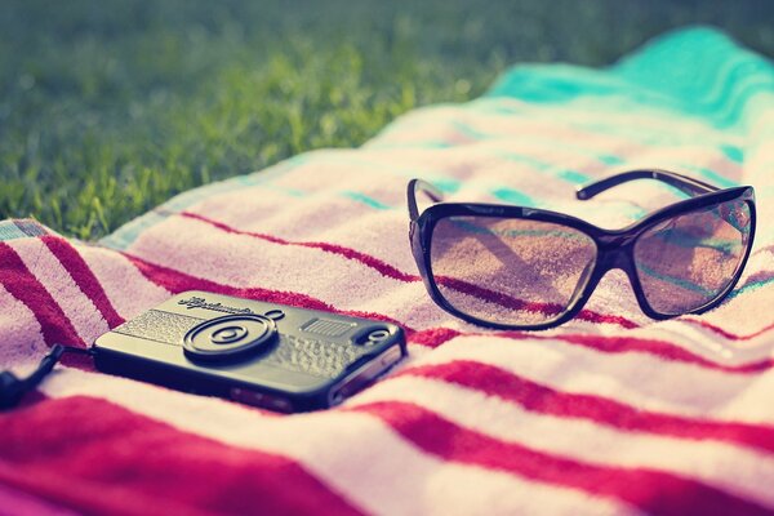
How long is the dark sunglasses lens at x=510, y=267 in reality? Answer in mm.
around 64 mm
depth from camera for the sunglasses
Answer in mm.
around 535 mm
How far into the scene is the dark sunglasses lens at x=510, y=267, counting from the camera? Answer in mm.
around 554 mm
